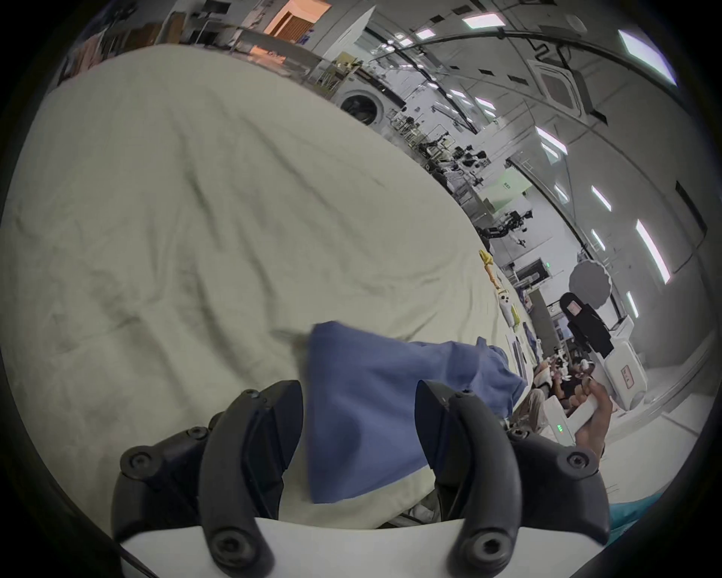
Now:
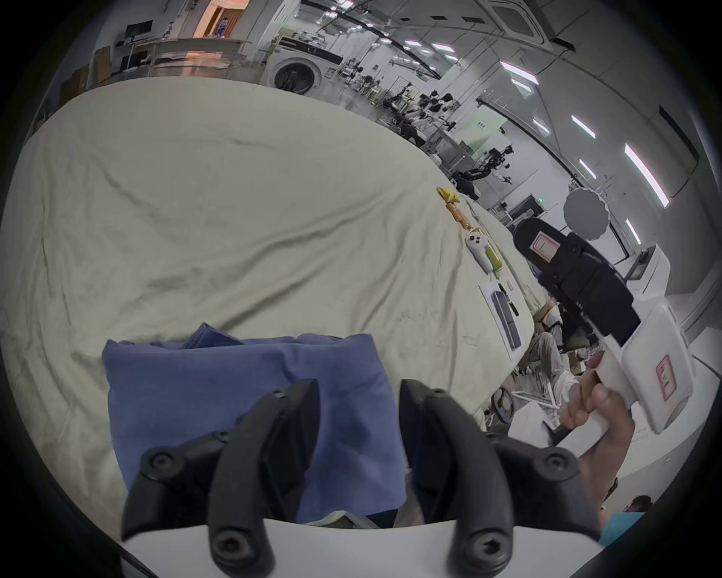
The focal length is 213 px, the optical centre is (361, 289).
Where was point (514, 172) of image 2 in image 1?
[530, 236]
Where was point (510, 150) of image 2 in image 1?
[530, 215]
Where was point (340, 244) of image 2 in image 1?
[448, 289]
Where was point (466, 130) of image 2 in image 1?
[492, 189]
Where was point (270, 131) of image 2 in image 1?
[390, 177]
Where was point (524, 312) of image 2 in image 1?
[529, 363]
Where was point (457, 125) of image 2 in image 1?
[484, 182]
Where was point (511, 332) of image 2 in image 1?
[523, 374]
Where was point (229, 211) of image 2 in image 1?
[396, 245]
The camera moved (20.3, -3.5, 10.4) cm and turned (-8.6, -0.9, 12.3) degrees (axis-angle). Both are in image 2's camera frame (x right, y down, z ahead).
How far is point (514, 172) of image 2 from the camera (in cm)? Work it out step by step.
Same point in image 1: (530, 236)
Lens distortion: too large to triangulate
Depth by eye ~ 345.3 cm
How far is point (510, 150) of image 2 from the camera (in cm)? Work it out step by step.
Same point in image 1: (530, 215)
Lens distortion: too large to triangulate
Depth by eye ~ 294.9 cm
